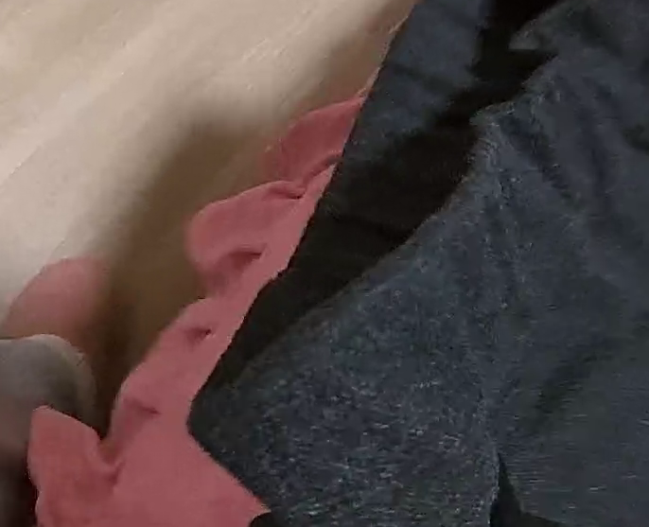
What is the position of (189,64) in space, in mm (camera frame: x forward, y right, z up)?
(672, -169, 243)

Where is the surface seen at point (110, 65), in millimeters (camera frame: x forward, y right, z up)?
(622, -254, 231)

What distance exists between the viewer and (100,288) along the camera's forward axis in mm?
531

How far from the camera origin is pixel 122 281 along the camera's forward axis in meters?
0.564

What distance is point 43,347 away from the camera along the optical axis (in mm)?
415

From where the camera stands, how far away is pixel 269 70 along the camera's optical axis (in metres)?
0.721

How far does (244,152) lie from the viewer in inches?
26.38

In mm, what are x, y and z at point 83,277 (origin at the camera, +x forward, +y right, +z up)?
(519, -229, -10)

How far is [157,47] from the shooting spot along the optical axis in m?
0.657

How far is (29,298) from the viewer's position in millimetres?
489

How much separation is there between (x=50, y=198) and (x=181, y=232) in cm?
14.7

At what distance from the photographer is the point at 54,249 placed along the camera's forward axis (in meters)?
0.541

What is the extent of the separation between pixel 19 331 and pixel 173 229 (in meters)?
0.204

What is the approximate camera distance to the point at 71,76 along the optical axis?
59.5 centimetres
